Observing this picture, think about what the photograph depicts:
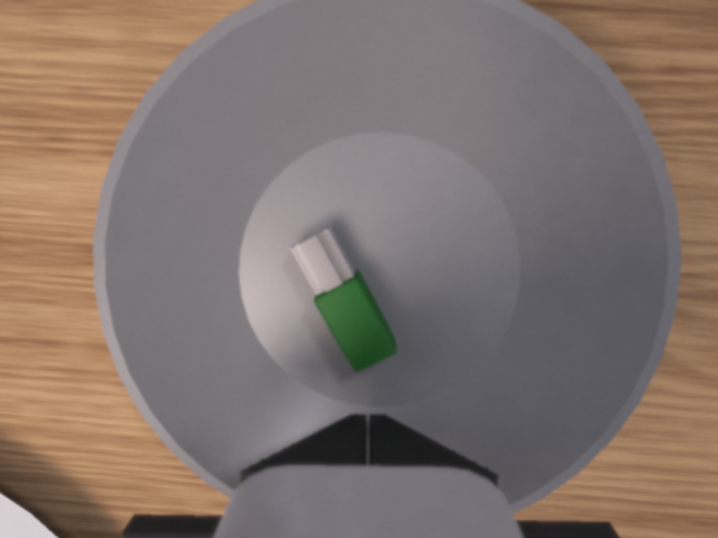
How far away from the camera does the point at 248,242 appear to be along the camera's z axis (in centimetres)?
14.3

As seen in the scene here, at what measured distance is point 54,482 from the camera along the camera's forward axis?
0.545ft

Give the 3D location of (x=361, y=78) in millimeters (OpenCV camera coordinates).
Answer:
(0, -47, 126)

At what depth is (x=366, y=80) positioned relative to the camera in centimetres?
12.6

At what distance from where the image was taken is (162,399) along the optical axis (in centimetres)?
13.4

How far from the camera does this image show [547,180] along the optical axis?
130mm

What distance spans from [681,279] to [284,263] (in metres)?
0.12

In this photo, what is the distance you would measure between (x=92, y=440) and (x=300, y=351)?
0.08 m

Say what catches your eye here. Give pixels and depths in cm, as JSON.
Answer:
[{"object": "plug", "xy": [344, 300], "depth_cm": 13.2}, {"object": "plate", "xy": [422, 196], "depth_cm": 13.9}]

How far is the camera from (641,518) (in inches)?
6.32

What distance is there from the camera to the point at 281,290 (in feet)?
0.48

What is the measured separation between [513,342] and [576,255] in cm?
3.0

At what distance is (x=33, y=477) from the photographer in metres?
0.17

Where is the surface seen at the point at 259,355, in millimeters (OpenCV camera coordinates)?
(-30, 26, 148)

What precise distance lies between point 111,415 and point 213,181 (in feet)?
0.29
